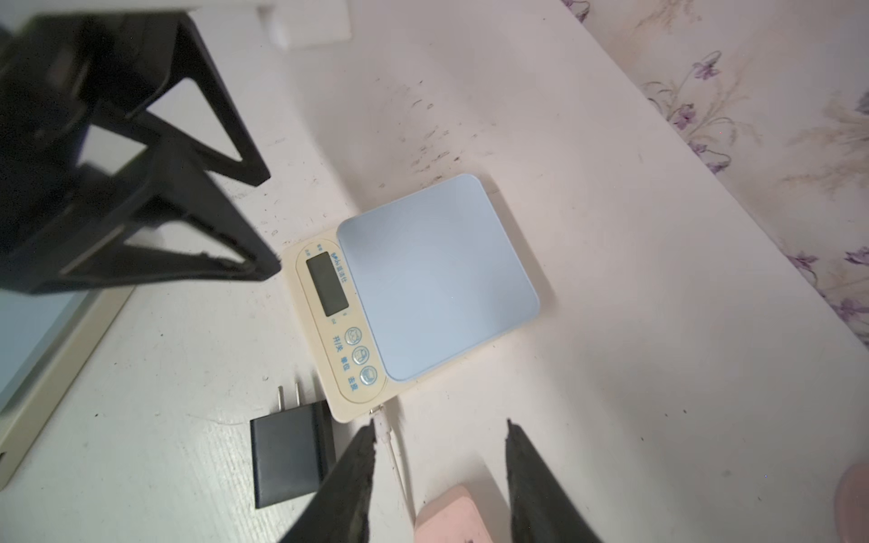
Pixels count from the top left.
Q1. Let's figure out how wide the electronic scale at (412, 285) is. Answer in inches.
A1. around 6.7 inches

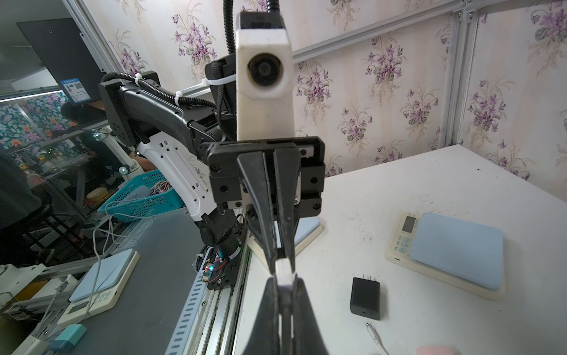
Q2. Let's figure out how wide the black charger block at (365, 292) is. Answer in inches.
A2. around 1.8 inches

